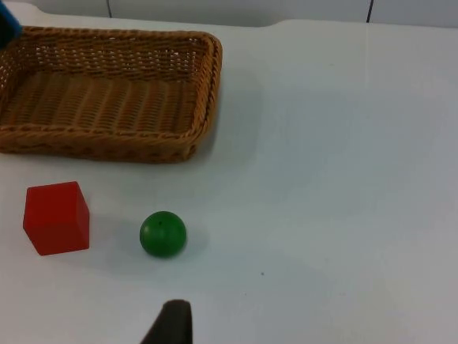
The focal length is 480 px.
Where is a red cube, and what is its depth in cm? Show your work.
Pixel: (56, 217)
Edges: (51, 184), (60, 253)
Size in the image = sqrt((60 - 51)^2 + (253 - 184)^2) = 70 px
True size: about 6.7 cm
Depth = focal length * true size / size in the image = 480 * 6.7 / 70 = 45.9 cm
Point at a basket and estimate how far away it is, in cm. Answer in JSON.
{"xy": [98, 146], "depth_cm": 51.4}
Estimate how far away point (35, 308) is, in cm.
43.4
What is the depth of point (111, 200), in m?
0.510
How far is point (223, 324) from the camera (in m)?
0.413
